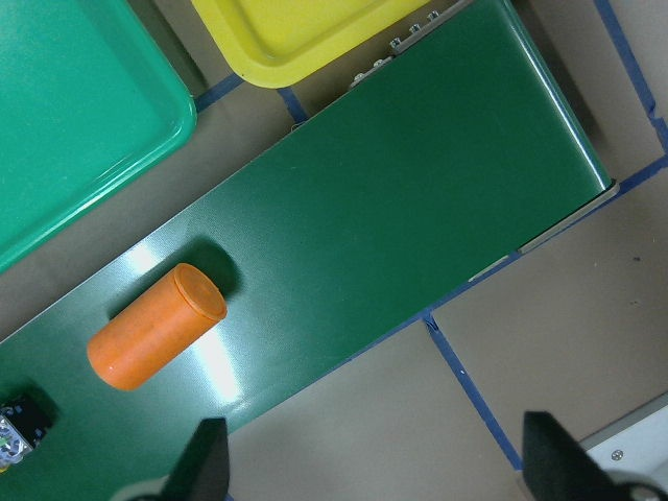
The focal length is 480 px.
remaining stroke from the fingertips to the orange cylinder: 14.7 cm.
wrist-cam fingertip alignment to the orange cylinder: 11.0 cm to the left / 1.1 cm up.
